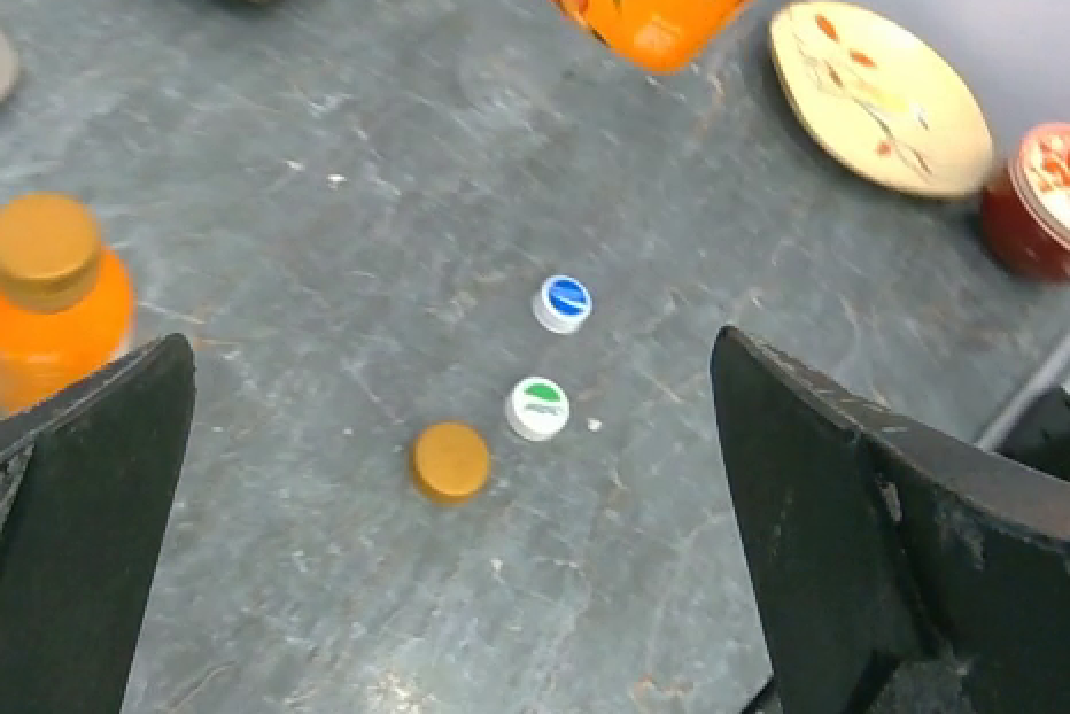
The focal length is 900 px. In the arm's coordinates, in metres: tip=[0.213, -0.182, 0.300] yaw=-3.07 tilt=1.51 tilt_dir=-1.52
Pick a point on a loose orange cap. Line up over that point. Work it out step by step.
Loose orange cap: pixel (451, 460)
Where the gripper would land: (260, 679)
Offset right in the image ≈ 0.078 m
Offset up in the image ≈ 0.102 m
Image right, in the arm's axes = (cos(yaw), sin(yaw)) = (cos(-3.07), sin(-3.07)) = (-0.997, -0.072)
Image up, in the arm's axes = (-sin(yaw), cos(yaw)) = (0.072, -0.997)
Move = offset right × image right + offset up × image up = 0.078 × (-0.997, -0.072) + 0.102 × (0.072, -0.997) = (-0.070, -0.107) m
Goal = tip + move = (0.213, -0.182) + (-0.070, -0.107) = (0.143, -0.289) m
Distance to move = √((-0.070)² + (-0.107)²) = 0.128 m
Lined up already (within 0.02 m)? 0.128 ≥ 0.02, so no
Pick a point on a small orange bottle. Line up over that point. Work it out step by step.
Small orange bottle: pixel (44, 315)
Where the gripper would land: (260, 679)
Offset right in the image ≈ -0.105 m
Offset up in the image ≈ 0.103 m
Image right, in the arm's axes = (cos(yaw), sin(yaw)) = (cos(-3.07), sin(-3.07)) = (-0.997, -0.072)
Image up, in the arm's axes = (-sin(yaw), cos(yaw)) = (0.072, -0.997)
Move = offset right × image right + offset up × image up = -0.105 × (-0.997, -0.072) + 0.103 × (0.072, -0.997) = (0.112, -0.095) m
Goal = tip + move = (0.213, -0.182) + (0.112, -0.095) = (0.325, -0.277) m
Distance to move = √(0.112² + (-0.095)²) = 0.147 m
Lined up already (within 0.02 m)? 0.147 ≥ 0.02, so no
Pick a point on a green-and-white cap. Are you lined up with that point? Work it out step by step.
Green-and-white cap: pixel (536, 409)
Where the gripper would land: (260, 679)
Offset right in the image ≈ 0.125 m
Offset up in the image ≈ 0.133 m
Image right, in the arm's axes = (cos(yaw), sin(yaw)) = (cos(-3.07), sin(-3.07)) = (-0.997, -0.072)
Image up, in the arm's axes = (-sin(yaw), cos(yaw)) = (0.072, -0.997)
Move = offset right × image right + offset up × image up = 0.125 × (-0.997, -0.072) + 0.133 × (0.072, -0.997) = (-0.115, -0.142) m
Goal = tip + move = (0.213, -0.182) + (-0.115, -0.142) = (0.098, -0.324) m
Distance to move = √((-0.115)² + (-0.142)²) = 0.183 m
Lined up (within 0.02 m)? 0.183 ≥ 0.02, so no
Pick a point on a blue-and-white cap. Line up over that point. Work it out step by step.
Blue-and-white cap: pixel (563, 301)
Where the gripper would land: (260, 679)
Offset right in the image ≈ 0.143 m
Offset up in the image ≈ 0.201 m
Image right, in the arm's axes = (cos(yaw), sin(yaw)) = (cos(-3.07), sin(-3.07)) = (-0.997, -0.072)
Image up, in the arm's axes = (-sin(yaw), cos(yaw)) = (0.072, -0.997)
Move = offset right × image right + offset up × image up = 0.143 × (-0.997, -0.072) + 0.201 × (0.072, -0.997) = (-0.128, -0.211) m
Goal = tip + move = (0.213, -0.182) + (-0.128, -0.211) = (0.085, -0.393) m
Distance to move = √((-0.128)² + (-0.211)²) = 0.247 m
Lined up already (within 0.02 m)? 0.247 ≥ 0.02, so no
